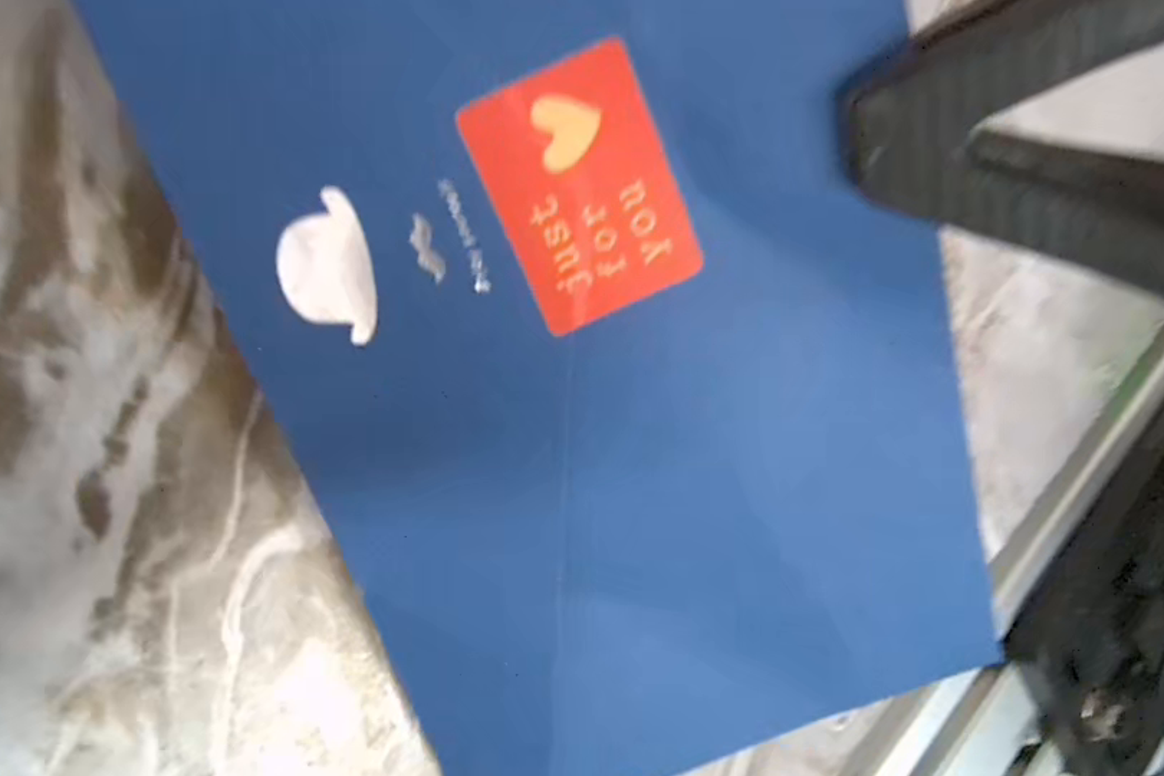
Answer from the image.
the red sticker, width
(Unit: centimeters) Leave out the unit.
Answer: 2.5
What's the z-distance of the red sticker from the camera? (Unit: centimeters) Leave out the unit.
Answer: 13.5
